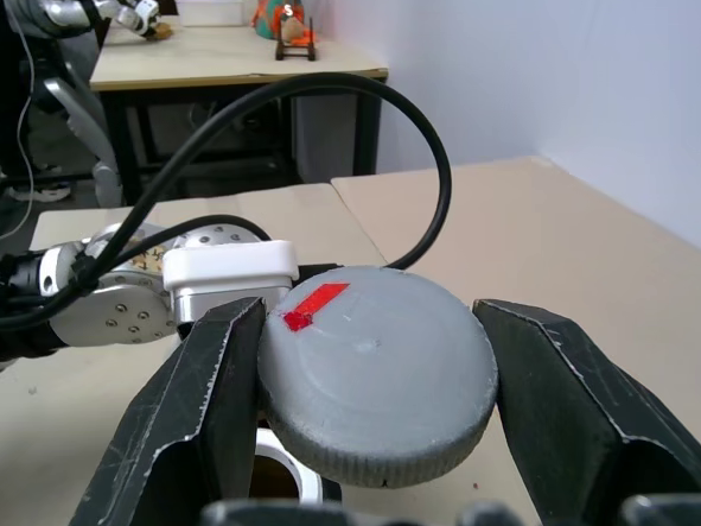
[request] What's the range from the camera to the point at <325, 452> in millimeters?
[reply] 74 millimetres or so.
[request] What's the range from the camera to the point at <30, 447> in millimeters?
[reply] 334 millimetres or so.
[request] What's the range from the camera to the point at <466, 362> in millimeters?
[reply] 88 millimetres or so.
[request] What's the range from the camera to the point at <355, 306> in millimeters?
[reply] 97 millimetres or so.
[request] What's the range from the camera to the point at <107, 44> in millimeters?
[reply] 1208 millimetres or so.
[request] What's the range from the camera to the point at <444, 463> in millimeters?
[reply] 76 millimetres or so.
[request] distance from camera to the point at <392, 455> in millimeters?
[reply] I'd say 73 millimetres.
[request] I need the actual distance from the point at <325, 452> to the point at <107, 44>, not the on-screen one. Give it in millimeters.
[reply] They're about 1432 millimetres apart.
